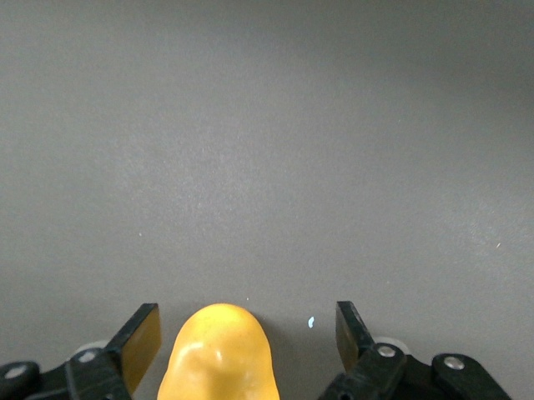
| vertical error from the gripper axis to the lumpy pale yellow-orange potato @ 219,354, wrist view | 1.4cm down |
| the lumpy pale yellow-orange potato @ 219,354 left/right of gripper | Left |
